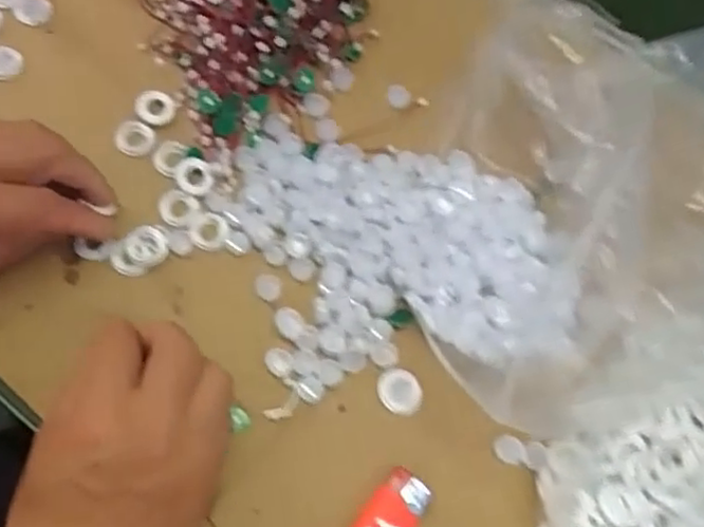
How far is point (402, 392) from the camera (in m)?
0.391
